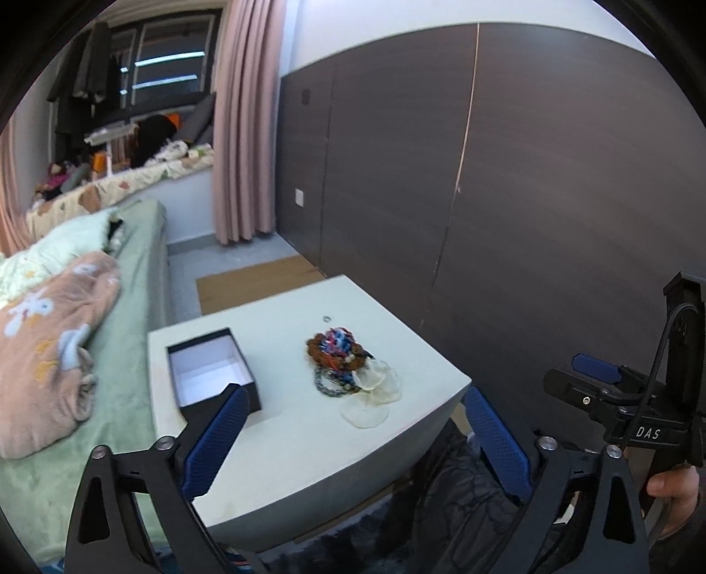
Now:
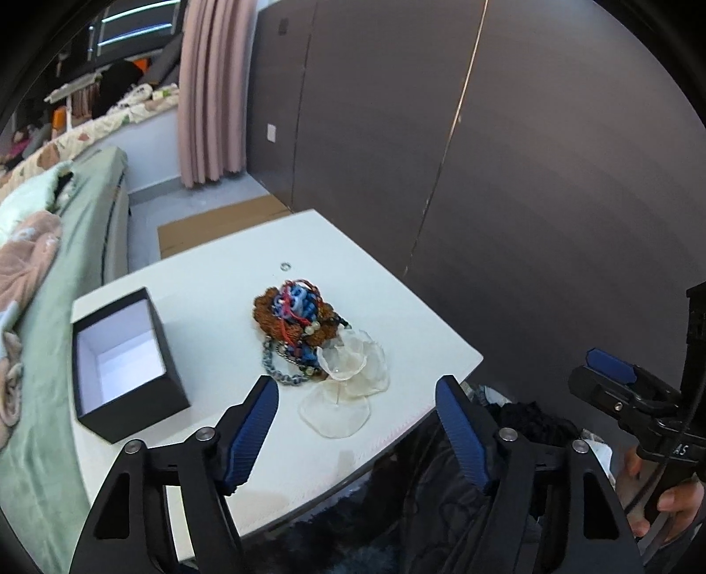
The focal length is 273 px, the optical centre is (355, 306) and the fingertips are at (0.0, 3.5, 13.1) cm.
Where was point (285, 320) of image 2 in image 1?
[331, 354]
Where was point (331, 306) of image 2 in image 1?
[361, 346]
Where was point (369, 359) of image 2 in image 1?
[386, 378]
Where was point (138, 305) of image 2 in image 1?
[222, 339]
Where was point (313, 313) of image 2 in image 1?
[349, 349]
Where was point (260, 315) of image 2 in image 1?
[313, 350]
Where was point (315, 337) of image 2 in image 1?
[351, 364]
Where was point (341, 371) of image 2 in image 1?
[368, 386]
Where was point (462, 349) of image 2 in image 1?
[454, 374]
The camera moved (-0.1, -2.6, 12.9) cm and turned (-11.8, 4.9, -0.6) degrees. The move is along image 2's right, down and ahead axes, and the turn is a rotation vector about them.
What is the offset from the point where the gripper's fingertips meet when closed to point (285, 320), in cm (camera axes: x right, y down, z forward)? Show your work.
In image 1: (331, 354)
Lens distortion: small
Corrected for the turn = (331, 354) rotated by (11.8, -4.9, 0.6) degrees = (307, 297)
Disparity in y = 297 − 320 = -23 px
Pixels from centre = 297 − 306 = -9 px
Depth = (focal length × move down − pixels from centre × move ahead) / disparity = (273 × (-2.6) − (-9) × 12.9) / (-23) = (-709.8 − (-116.1)) / (-23) = -593.7 / (-23) = 25.8 cm
Right of the camera ≈ -6.8 cm
Down from the camera ≈ 1.4 cm
From the fingertips = (right, down, depth) − fingertips = (-6.8, 1.4, 25.8) − (0.0, 3.5, 13.1) = (-6.8, -2.1, 12.7) cm
Would closing now pinch that exact spot? no
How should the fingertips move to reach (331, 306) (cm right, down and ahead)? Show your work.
In image 1: (361, 346)
Lens distortion: small
Corrected for the turn = (361, 346) rotated by (11.8, -4.9, 0.6) degrees = (337, 289)
Disparity in y = 289 − 306 = -17 px
Pixels from centre = 289 − 306 = -17 px
Depth = (focal length × move down − pixels from centre × move ahead) / disparity = (273 × (-2.6) − (-17) × 12.9) / (-17) = (-709.8 − (-219.3)) / (-17) = -490.5 / (-17) = 28.9 cm
Right of the camera = (x − centre x) × depth / focal length = (331 − 355) × 28.9 / 273 = -2.5 cm
Down from the camera = (y − centre y) × depth / focal length = (306 − 306) × 28.9 / 273 = 0.0 cm
From the fingertips = (right, down, depth) − fingertips = (-2.5, 0.0, 28.9) − (0.0, 3.5, 13.1) = (-2.5, -3.5, 15.8) cm
Would closing now pinch that exact spot? no
